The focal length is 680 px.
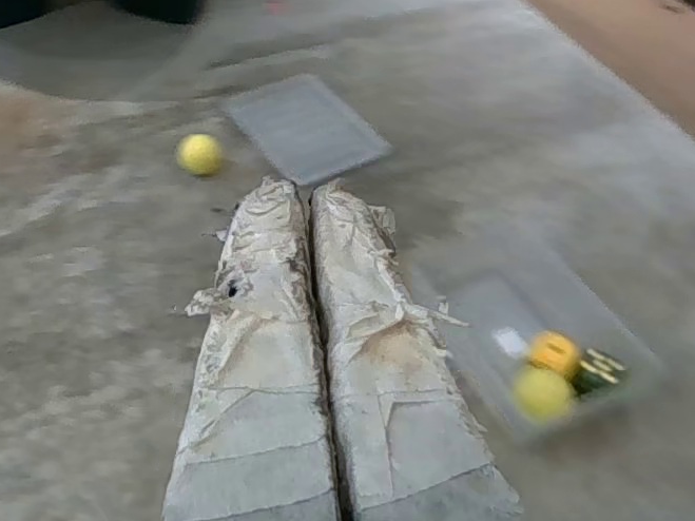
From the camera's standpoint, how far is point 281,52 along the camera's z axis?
1.362 meters

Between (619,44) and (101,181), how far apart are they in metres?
1.037

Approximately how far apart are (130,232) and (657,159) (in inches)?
33.35

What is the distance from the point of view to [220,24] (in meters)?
1.432

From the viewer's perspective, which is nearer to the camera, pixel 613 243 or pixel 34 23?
pixel 613 243

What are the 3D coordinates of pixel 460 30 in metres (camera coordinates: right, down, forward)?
(0.226, -0.473, 1.437)

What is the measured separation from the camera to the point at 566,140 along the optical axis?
1196mm

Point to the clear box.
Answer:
(517, 296)

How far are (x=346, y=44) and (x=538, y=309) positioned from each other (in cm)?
71.7

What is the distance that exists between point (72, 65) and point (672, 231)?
1.107 metres

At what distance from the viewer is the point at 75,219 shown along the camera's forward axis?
1.011 m

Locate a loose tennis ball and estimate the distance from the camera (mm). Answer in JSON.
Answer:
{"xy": [199, 154], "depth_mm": 1055}

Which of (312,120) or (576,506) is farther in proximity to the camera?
(312,120)

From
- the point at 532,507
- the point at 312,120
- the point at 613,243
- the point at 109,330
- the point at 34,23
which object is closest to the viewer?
the point at 532,507

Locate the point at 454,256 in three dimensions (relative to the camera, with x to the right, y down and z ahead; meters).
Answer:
(0.146, -0.005, 0.997)

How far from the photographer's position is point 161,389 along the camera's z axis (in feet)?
2.699

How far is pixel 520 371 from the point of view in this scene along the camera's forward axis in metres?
0.875

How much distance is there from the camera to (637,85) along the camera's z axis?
1.329 m

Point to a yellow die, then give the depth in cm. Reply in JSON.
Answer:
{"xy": [553, 353], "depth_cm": 83.2}

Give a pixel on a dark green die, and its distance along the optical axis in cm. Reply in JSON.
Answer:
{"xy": [599, 373], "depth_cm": 81.9}

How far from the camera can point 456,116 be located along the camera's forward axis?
1232mm
